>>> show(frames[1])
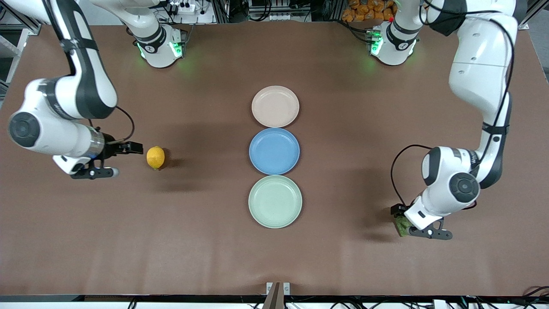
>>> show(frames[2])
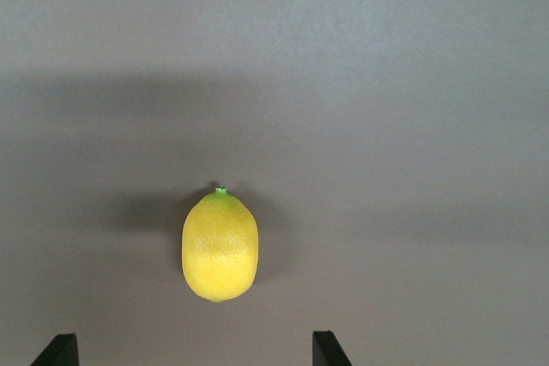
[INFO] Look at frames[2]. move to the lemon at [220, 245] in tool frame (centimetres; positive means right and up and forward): +1.0, +0.6, +12.8
